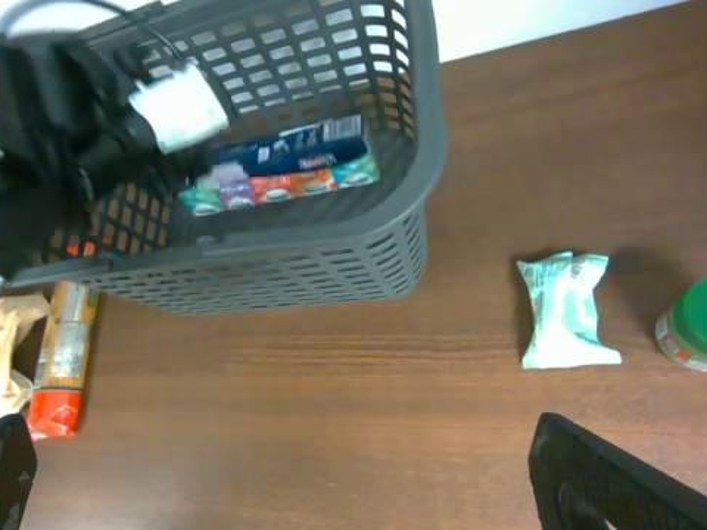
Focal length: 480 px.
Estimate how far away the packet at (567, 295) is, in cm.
48.4
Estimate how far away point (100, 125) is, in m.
0.36
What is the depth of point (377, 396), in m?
0.54
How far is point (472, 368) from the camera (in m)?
0.51
